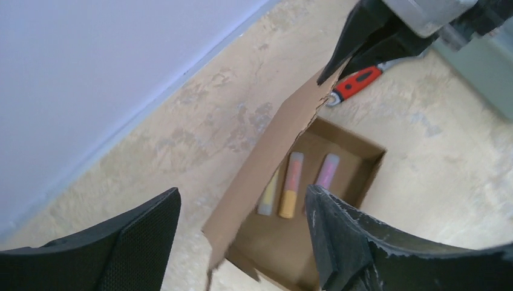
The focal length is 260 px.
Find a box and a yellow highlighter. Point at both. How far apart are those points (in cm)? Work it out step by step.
Box: at (264, 242), depth ≈ 43.5 cm
Yellow highlighter: at (287, 206), depth ≈ 44.1 cm
Gap across the image ≈ 7.1 cm
Depth gap = 44.1 - 43.5 = 0.6 cm
Straight-line distance = sqrt(gap across the image^2 + depth gap^2) = sqrt(7.1^2 + 0.6^2) = 7.1 cm
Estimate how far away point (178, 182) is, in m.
0.493
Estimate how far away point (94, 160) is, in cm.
53.5
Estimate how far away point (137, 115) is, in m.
0.565
